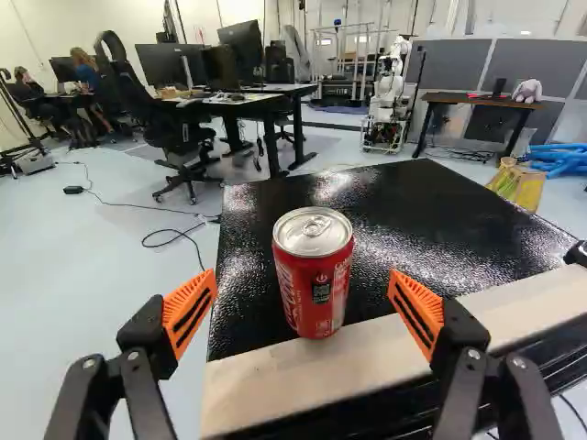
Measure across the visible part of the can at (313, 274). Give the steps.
True size ≈ 11.1 cm
Edge pixels: (313, 207), (313, 337)
Apparent size = 337 − 207 = 130 px
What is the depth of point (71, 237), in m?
1.63
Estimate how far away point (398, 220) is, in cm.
33.8
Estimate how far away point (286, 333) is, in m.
0.21
